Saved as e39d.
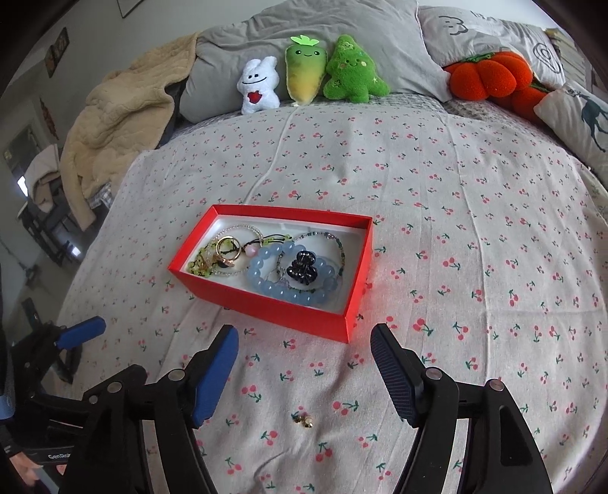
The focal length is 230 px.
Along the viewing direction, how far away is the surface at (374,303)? About 0.20 m
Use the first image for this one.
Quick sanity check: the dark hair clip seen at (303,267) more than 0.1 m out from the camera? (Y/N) Y
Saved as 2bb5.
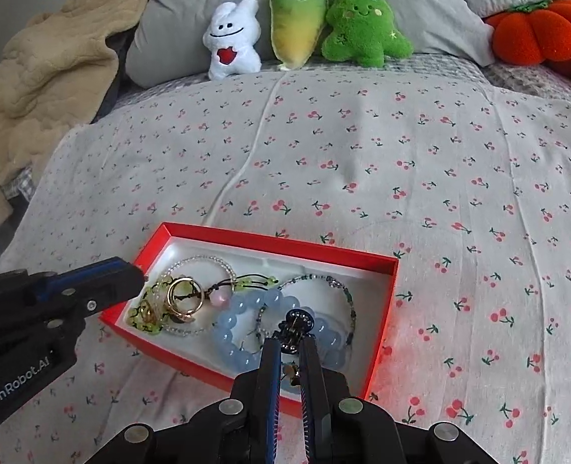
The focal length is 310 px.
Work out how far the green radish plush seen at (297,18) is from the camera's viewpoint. About 0.47 m
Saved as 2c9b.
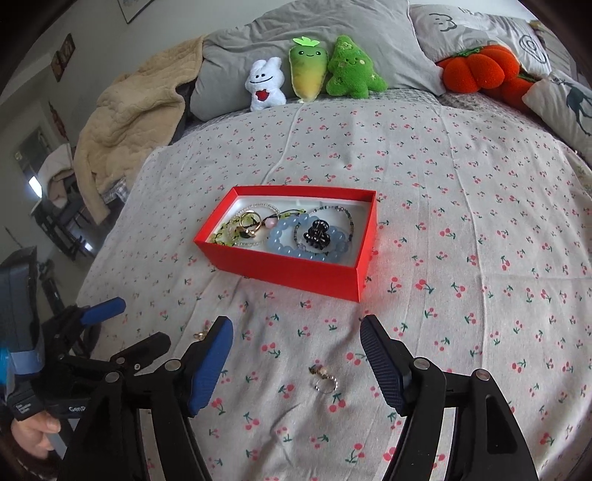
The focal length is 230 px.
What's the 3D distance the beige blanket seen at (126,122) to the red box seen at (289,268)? About 1.04 m
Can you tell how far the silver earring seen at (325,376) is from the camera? About 0.17 m
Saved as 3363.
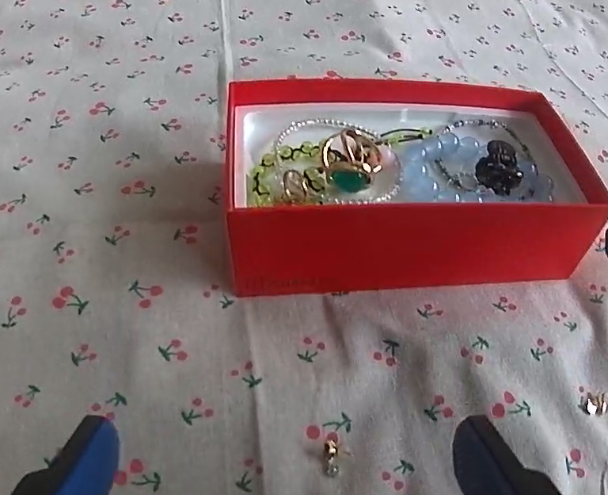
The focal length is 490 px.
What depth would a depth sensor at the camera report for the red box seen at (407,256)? About 0.21 m
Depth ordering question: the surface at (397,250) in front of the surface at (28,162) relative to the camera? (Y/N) Y
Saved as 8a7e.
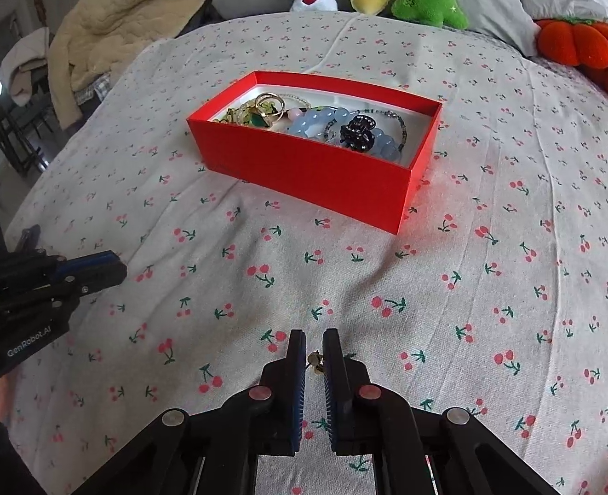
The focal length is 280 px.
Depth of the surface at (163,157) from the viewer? About 0.25 m
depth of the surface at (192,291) About 0.17 m
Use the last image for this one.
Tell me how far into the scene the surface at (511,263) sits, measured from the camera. About 0.15 m
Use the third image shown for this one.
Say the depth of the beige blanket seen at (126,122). About 0.63 m
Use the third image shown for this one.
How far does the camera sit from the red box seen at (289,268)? About 0.20 m
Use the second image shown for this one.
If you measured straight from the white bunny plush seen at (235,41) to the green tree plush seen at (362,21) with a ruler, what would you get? About 0.24 m
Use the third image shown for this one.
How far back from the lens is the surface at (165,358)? About 0.21 m
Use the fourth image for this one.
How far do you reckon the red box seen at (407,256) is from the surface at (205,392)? About 0.10 m
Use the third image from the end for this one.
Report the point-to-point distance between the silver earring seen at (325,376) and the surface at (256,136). About 0.45 m
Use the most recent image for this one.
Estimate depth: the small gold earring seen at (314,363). About 0.13 m
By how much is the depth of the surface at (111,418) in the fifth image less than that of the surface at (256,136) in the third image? 0.30 m
